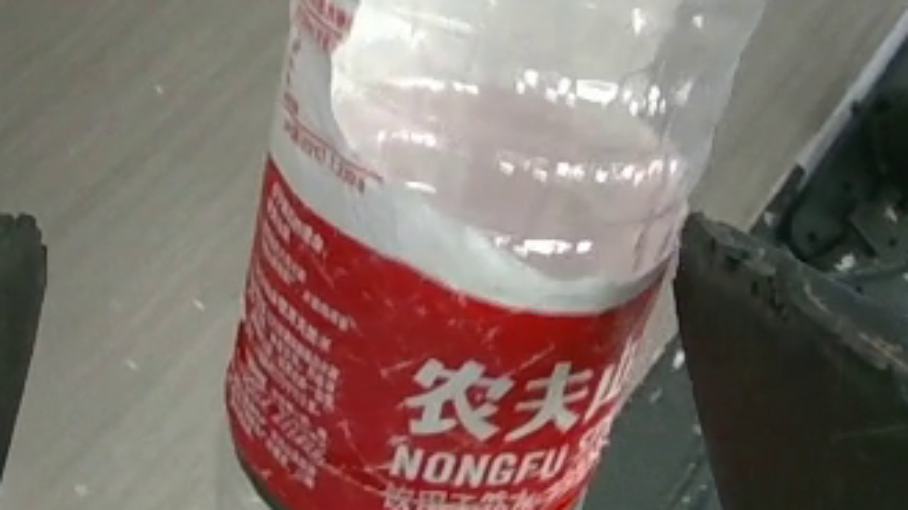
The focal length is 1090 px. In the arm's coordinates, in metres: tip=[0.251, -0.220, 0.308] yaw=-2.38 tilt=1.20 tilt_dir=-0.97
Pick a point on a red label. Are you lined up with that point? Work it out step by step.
Red label: at (423, 425)
Going straight down, the gripper lands at: (356, 232)
Offset right in the image ≈ 0.008 m
Offset up in the image ≈ -0.025 m
Image right, in the arm's axes = (cos(yaw), sin(yaw)) = (cos(-2.38), sin(-2.38)) = (-0.724, -0.690)
Image up, in the arm's axes = (-sin(yaw), cos(yaw)) = (0.690, -0.724)
Move = offset right · image right + offset up · image up = 0.008 · (-0.724, -0.690) + (-0.025) · (0.690, -0.724) = (-0.023, 0.013) m
New position = tip + move = (0.251, -0.220) + (-0.023, 0.013) = (0.228, -0.207) m
Length of the move = √((-0.023)² + 0.013²) = 0.026 m
Lined up (within 0.02 m)? 0.026 ≥ 0.02, so no
